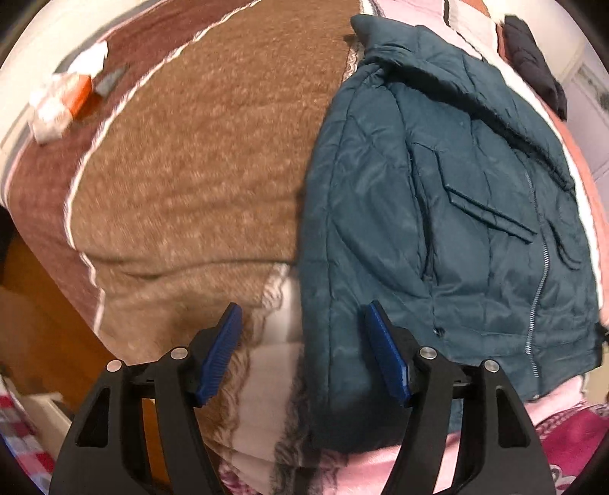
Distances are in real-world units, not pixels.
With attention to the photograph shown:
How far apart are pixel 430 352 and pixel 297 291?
0.10m

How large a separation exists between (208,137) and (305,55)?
173 millimetres

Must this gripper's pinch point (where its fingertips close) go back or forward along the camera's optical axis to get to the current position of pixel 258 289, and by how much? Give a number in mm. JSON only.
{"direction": "forward", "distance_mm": 27}

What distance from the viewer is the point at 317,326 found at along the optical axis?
4.58 inches

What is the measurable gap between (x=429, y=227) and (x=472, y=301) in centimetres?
5.9

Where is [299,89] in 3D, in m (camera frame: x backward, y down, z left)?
(-0.211, -0.170, 0.001)

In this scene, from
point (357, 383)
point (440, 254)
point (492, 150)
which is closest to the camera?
point (357, 383)

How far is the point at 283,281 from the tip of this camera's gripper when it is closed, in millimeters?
33

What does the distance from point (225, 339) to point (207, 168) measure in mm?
160

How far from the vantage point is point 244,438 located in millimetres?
101

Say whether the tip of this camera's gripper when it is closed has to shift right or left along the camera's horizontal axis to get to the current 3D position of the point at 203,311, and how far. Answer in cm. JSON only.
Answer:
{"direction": "left", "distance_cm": 7.0}

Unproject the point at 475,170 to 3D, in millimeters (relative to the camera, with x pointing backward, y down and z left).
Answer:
(-155, -68, -153)

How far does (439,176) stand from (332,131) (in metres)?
0.09

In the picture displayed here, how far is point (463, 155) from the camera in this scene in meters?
0.16

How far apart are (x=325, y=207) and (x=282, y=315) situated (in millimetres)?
73

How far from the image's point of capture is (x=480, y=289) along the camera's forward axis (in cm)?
12.7

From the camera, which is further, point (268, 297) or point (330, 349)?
point (268, 297)

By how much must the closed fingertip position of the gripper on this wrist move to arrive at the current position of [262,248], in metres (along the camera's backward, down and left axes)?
(-0.039, -0.035, 0.027)

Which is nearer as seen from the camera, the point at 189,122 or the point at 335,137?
the point at 335,137

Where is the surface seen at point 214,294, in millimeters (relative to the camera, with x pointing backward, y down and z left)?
(-161, 33, 62)

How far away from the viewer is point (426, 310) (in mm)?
127

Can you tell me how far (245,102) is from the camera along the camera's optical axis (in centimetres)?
20.8

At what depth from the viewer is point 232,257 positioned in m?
0.17

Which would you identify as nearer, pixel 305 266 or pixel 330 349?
pixel 330 349

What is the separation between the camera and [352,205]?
5.59 inches

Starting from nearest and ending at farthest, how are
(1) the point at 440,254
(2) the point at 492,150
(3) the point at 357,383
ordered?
(3) the point at 357,383 → (1) the point at 440,254 → (2) the point at 492,150

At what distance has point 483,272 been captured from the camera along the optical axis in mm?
130
